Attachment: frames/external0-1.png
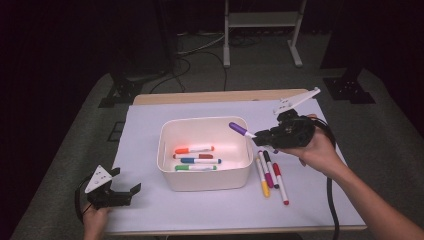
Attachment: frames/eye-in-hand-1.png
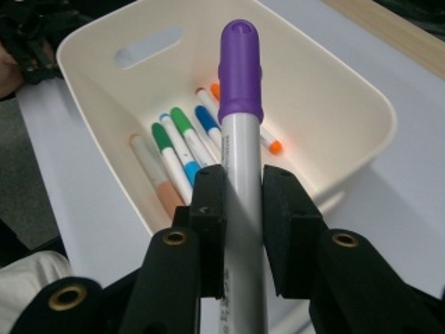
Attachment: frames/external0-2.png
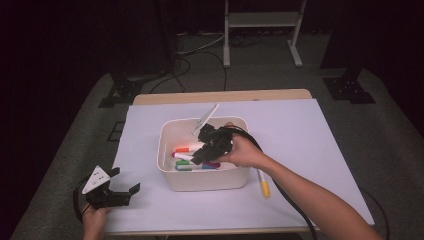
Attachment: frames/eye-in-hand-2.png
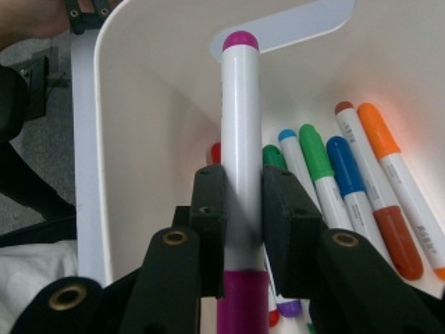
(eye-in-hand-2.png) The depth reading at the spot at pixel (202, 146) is 0.227 m.
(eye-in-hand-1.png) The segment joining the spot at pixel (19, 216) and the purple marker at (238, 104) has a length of 1.301 m.
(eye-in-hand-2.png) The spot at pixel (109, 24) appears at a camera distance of 0.124 m.
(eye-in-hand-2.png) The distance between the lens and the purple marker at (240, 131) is 0.099 m.
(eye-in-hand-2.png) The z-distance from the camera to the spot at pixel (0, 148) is 0.344 m.
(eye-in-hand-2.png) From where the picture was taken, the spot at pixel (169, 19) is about 0.145 m away.
